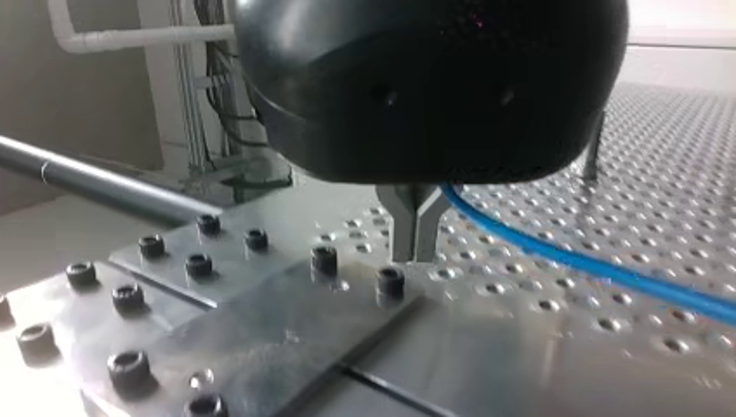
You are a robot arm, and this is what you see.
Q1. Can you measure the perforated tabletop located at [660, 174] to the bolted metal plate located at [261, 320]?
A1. 28.0 centimetres.

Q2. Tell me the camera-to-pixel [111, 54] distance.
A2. 230.3 centimetres.

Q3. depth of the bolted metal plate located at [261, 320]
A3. 16.7 centimetres.

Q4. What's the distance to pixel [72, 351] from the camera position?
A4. 15.8 centimetres.

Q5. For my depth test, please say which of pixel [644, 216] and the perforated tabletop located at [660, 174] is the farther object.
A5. The perforated tabletop located at [660, 174].

